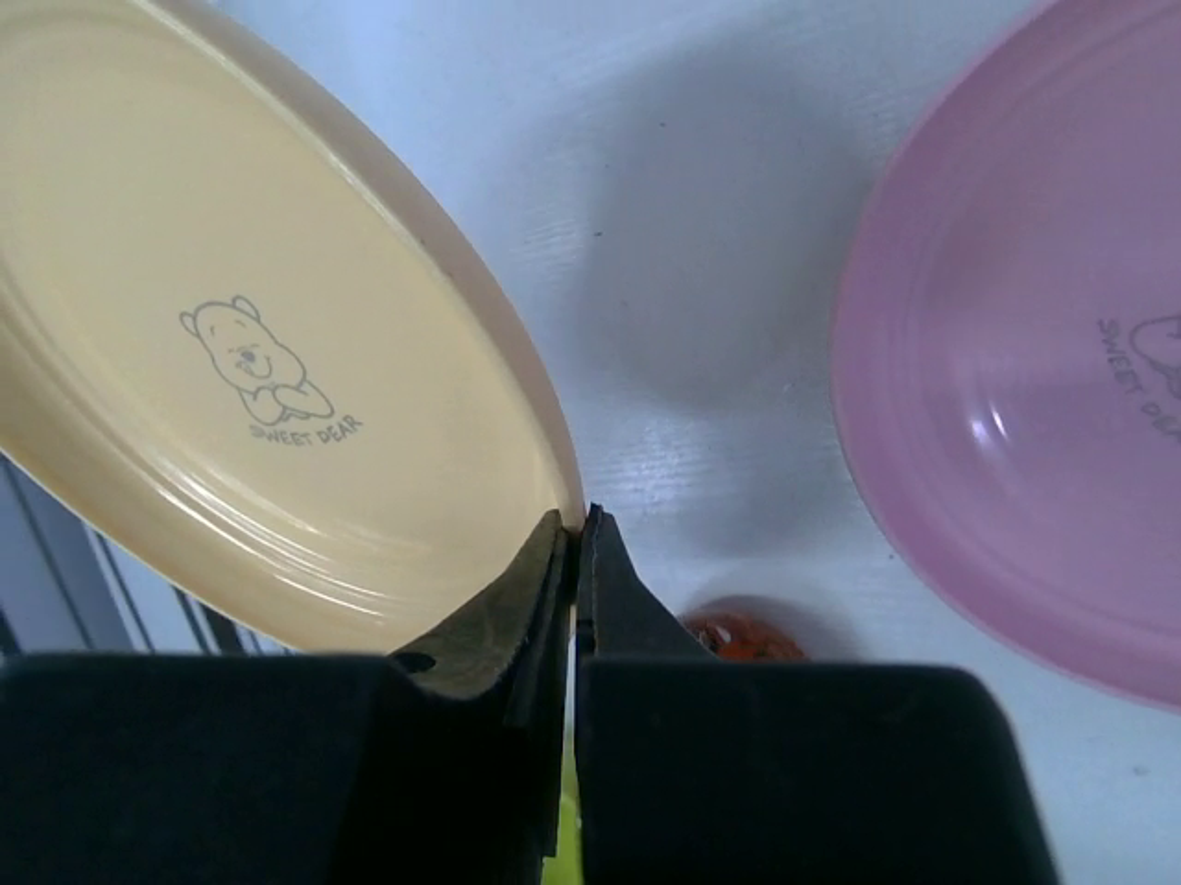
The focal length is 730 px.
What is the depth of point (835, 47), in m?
0.218
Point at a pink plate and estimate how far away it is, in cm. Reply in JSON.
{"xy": [1006, 345], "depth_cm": 21.4}
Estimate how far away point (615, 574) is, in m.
0.105
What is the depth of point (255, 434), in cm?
19.6
